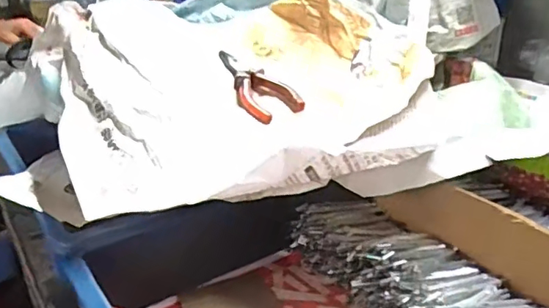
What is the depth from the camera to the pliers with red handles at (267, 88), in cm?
58.3
